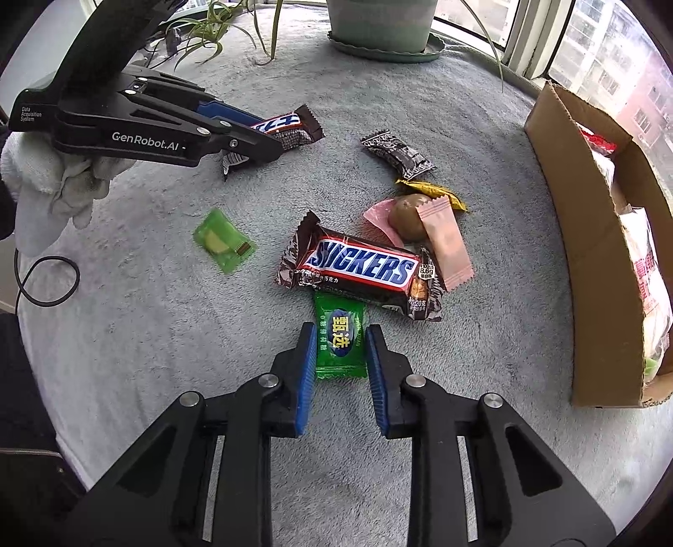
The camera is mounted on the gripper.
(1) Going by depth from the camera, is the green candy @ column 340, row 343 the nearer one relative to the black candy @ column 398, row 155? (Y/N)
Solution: Y
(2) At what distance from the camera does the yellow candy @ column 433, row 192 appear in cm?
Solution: Around 13.2 cm
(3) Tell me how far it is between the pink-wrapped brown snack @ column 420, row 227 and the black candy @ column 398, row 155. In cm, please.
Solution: Around 5.7 cm
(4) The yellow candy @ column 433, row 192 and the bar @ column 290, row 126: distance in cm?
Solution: Around 10.2 cm
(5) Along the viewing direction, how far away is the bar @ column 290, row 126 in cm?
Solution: Around 15.5 cm
